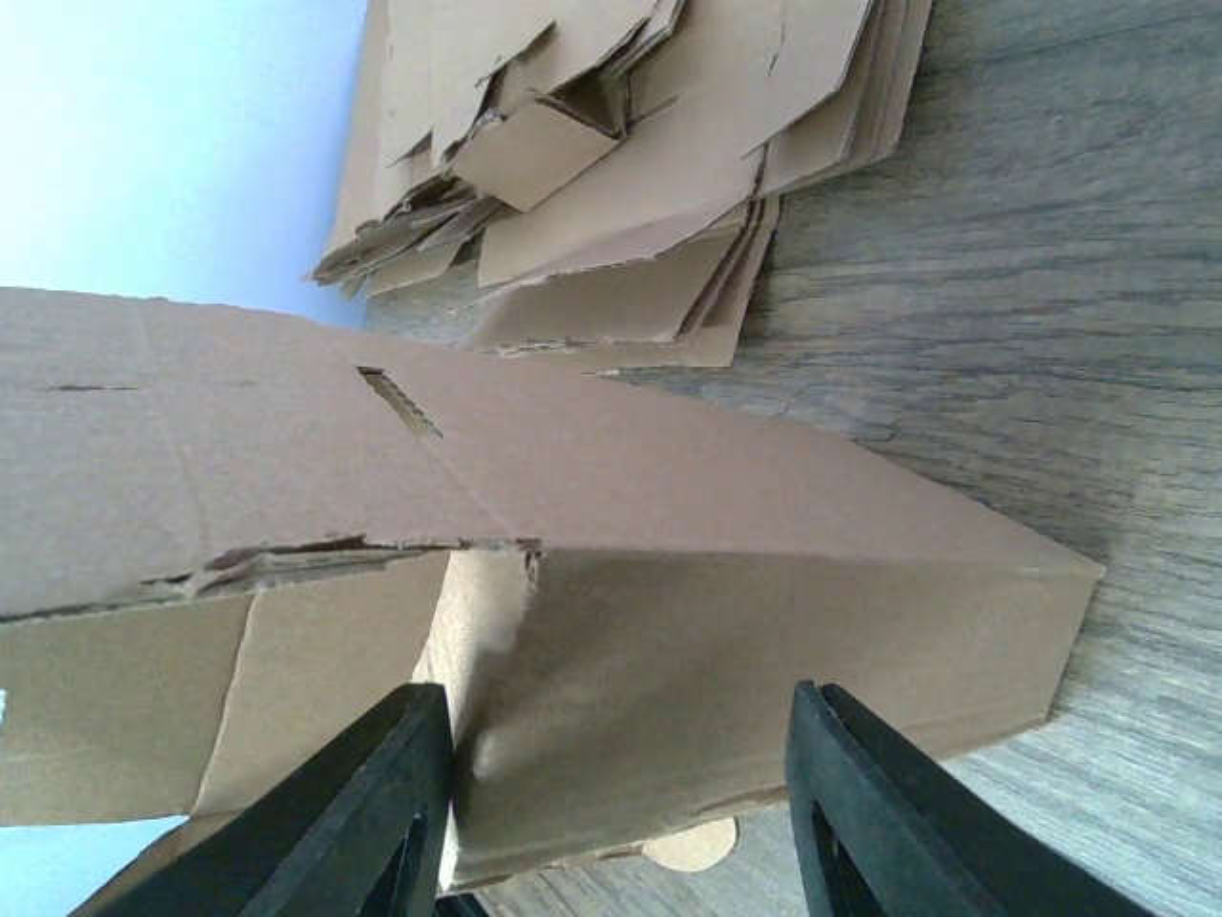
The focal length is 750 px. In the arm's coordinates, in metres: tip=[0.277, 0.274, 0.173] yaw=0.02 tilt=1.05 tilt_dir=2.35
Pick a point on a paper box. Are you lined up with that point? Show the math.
Paper box: pixel (270, 516)
Spot straight below the gripper: (619, 727)
Gap right in the image ≈ 0.002 m
Gap up in the image ≈ 0.022 m
Image right, in the arm's axes = (cos(yaw), sin(yaw)) = (cos(0.02), sin(0.02)) = (1.000, 0.020)
Image up, in the arm's axes = (-sin(yaw), cos(yaw)) = (-0.020, 1.000)
Move = gap right · image right + gap up · image up = 0.002 · (1.000, 0.020) + 0.022 · (-0.020, 1.000) = (0.002, 0.022) m
New position = tip + move = (0.277, 0.274) + (0.002, 0.022) = (0.279, 0.296) m
Length of the move = √(0.002² + 0.022²) = 0.022 m
Lined up (within 0.02 m)? 0.022 ≥ 0.02, so no
